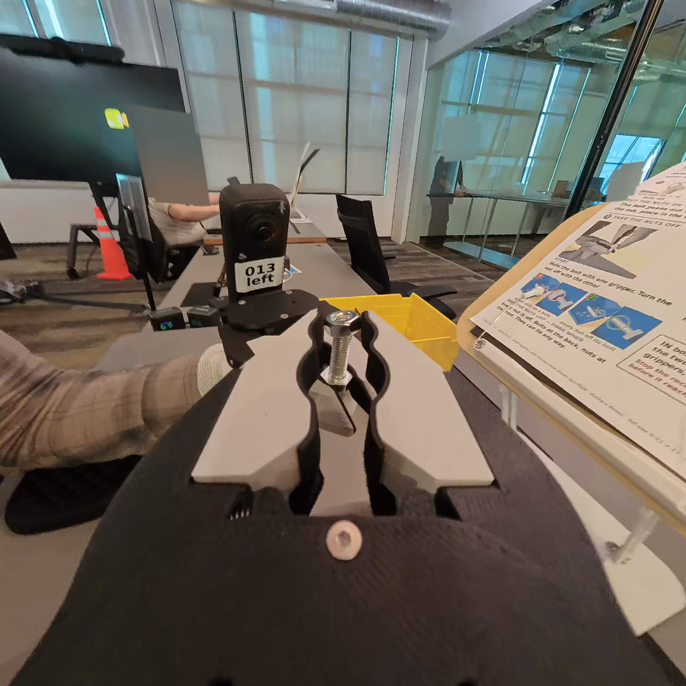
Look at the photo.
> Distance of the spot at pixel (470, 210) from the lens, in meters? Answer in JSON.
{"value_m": 4.833}
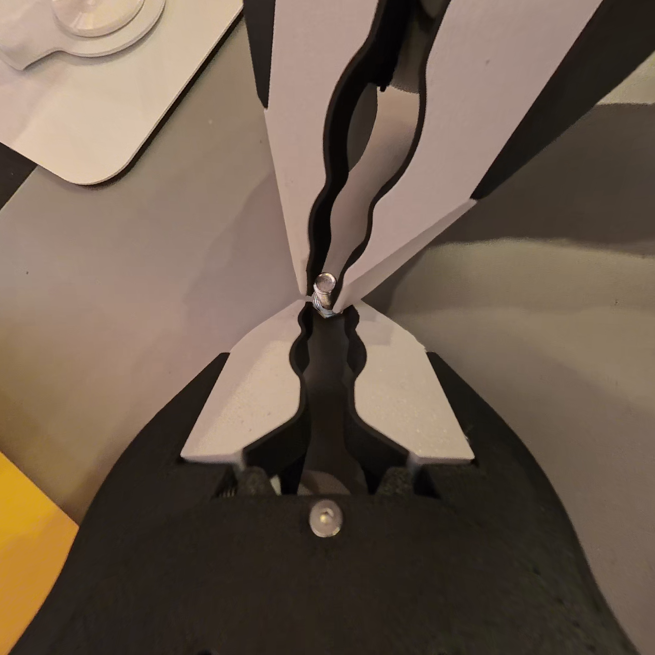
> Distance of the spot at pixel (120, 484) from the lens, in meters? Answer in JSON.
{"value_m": 0.058}
